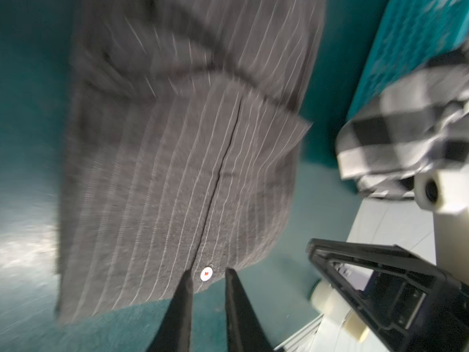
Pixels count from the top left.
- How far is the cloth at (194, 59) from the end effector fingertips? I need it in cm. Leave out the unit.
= 13.1
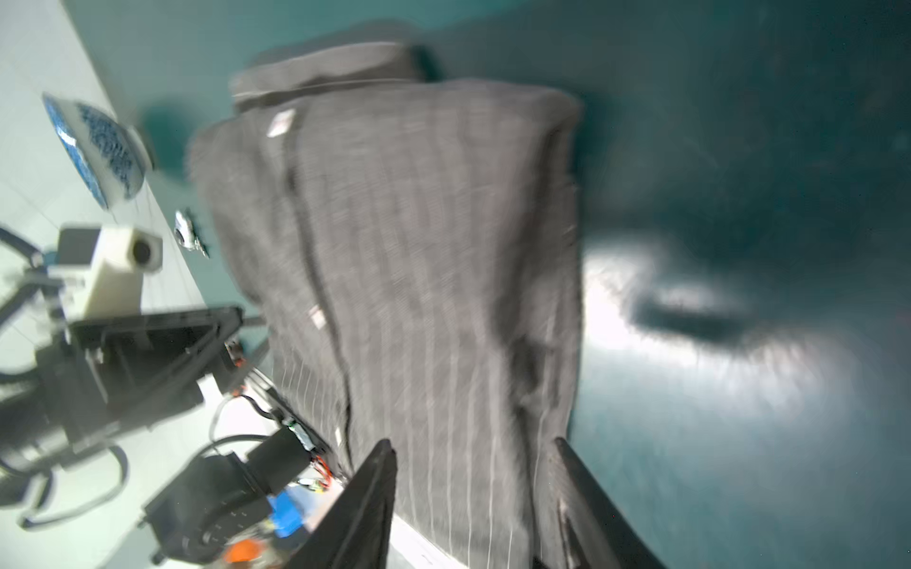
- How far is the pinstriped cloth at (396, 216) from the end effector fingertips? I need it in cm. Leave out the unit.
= 7.7
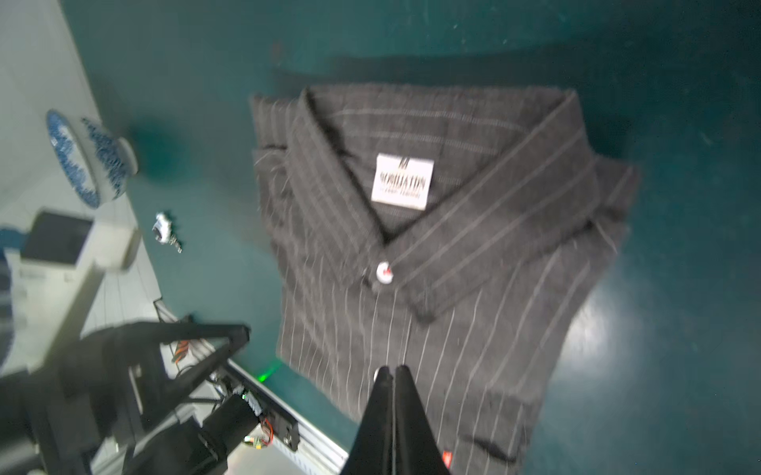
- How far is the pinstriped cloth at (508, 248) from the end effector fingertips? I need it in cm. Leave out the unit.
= 8.1
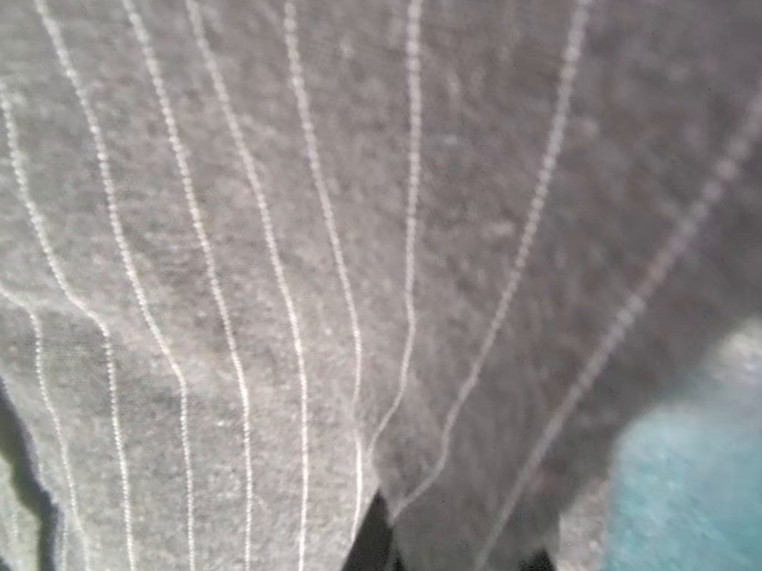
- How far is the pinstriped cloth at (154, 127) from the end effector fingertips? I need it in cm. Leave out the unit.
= 7.7
